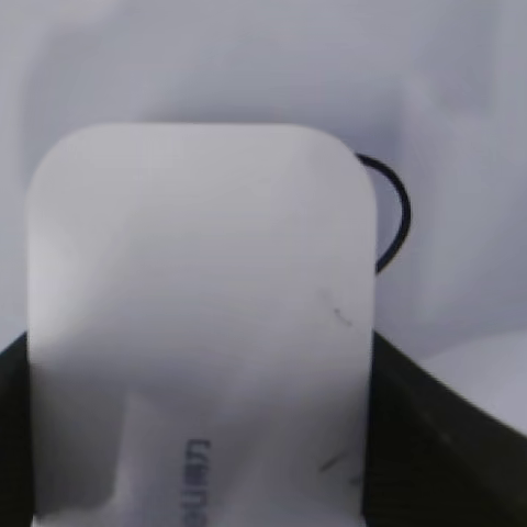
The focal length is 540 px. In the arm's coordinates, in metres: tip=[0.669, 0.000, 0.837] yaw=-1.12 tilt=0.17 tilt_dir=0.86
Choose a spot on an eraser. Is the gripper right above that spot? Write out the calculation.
Eraser: pixel (200, 286)
Spot straight below the gripper: (197, 356)
Offset right in the image ~ 0.001 m
Offset up in the image ~ 0.024 m
Image right, in the arm's axes = (cos(yaw), sin(yaw)) = (cos(-1.12), sin(-1.12)) = (0.436, -0.900)
Image up, in the arm's axes = (-sin(yaw), cos(yaw)) = (0.900, 0.436)
Move = offset right * image right + offset up * image up = 0.001 * (0.436, -0.900) + 0.024 * (0.900, 0.436) = (0.022, 0.010) m
Goal = tip + move = (0.669, 0.000) + (0.022, 0.010) = (0.691, 0.010) m
Length of the move = sqrt(0.022**2 + 0.010**2) = 0.024 m
Lined up (within 0.02 m)? 0.024 >= 0.02, so no
